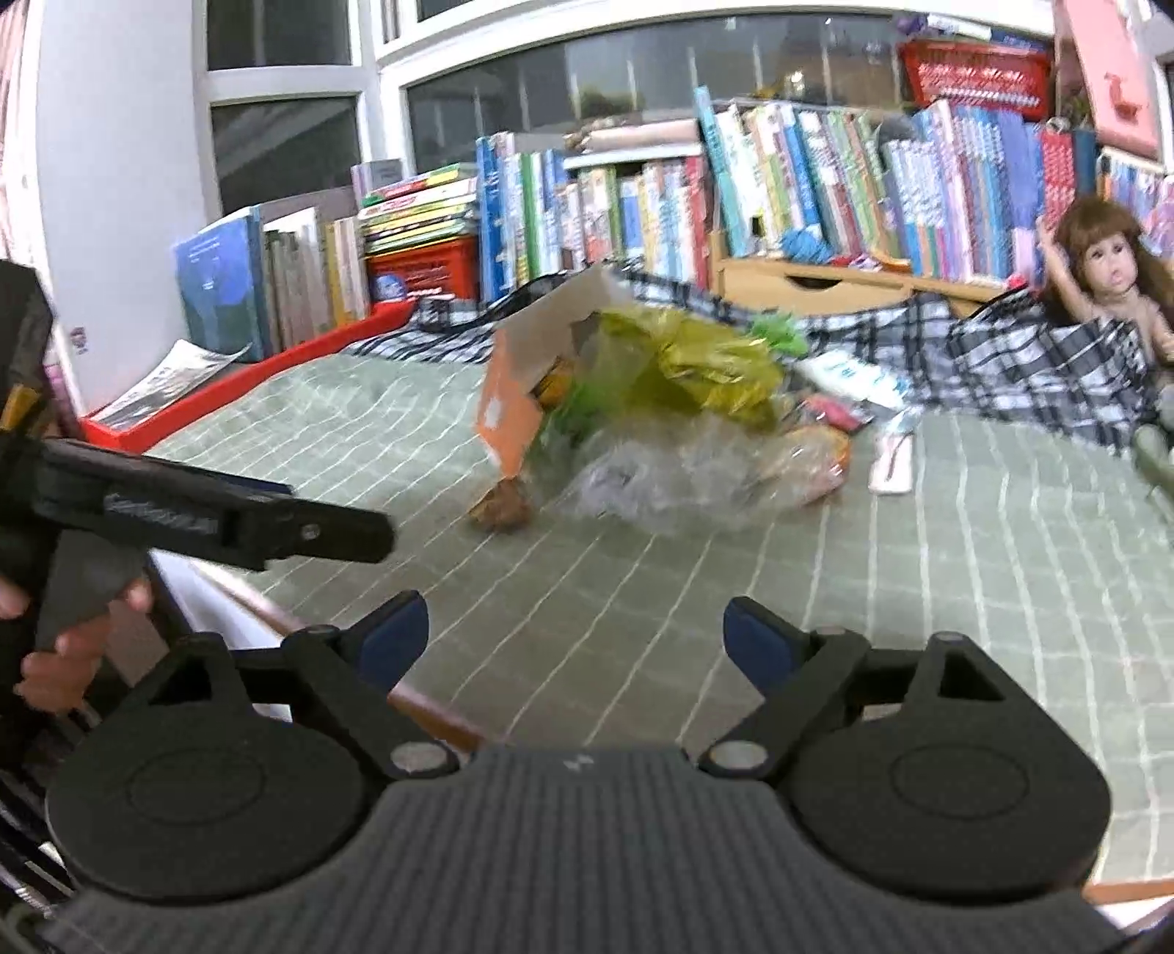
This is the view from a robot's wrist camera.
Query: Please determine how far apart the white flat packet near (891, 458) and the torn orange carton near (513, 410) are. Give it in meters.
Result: 0.252m.
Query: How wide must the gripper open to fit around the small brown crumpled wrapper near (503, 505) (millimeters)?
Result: 39mm.
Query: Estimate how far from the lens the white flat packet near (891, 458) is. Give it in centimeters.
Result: 33.1cm.
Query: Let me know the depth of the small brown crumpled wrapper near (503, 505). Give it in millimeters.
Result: 323mm.
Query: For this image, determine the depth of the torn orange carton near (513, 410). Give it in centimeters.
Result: 30.1cm.
